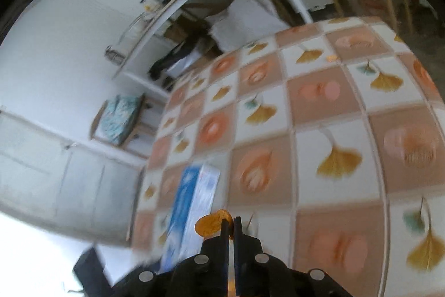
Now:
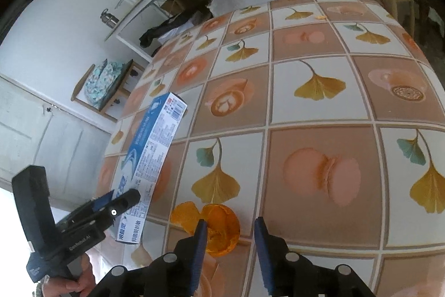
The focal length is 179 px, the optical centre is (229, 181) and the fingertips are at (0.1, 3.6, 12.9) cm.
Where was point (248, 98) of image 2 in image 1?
[274, 174]
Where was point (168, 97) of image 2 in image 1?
[200, 171]
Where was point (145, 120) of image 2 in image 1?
[181, 193]
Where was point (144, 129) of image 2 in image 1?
[183, 202]
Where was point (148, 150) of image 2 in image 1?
[190, 225]
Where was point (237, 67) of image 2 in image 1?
[258, 133]
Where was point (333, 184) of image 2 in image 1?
[346, 258]
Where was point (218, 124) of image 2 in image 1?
[250, 202]
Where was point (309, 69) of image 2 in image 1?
[329, 141]
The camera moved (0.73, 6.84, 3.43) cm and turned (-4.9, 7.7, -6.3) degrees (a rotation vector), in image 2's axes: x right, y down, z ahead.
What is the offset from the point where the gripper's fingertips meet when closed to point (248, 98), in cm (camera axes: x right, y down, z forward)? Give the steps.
Match in image 1: (274, 174)
Lens distortion: too large to triangulate
Depth by eye ≈ 17.7 cm
Right of the camera ≈ 2.0 cm
Down from the camera ≈ -8.9 cm
From the fingertips = (right, down, depth) - fingertips = (2.0, -8.9, 17.7) - (0.1, 3.6, 12.9) = (1.9, -12.5, 4.8) cm
Would the fingertips close on that exact spot? no
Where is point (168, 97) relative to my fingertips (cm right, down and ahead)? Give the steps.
Match in image 1: (200, 171)
Lens distortion: too large to triangulate
Depth by eye ≈ 20.2 cm
Right of the camera ≈ -7.7 cm
Down from the camera ≈ -10.7 cm
From the fingertips = (right, down, depth) - fingertips = (-7.7, -10.7, 20.2) - (0.1, 3.6, 12.9) = (-7.8, -14.3, 7.3) cm
Would the fingertips close on that exact spot? no
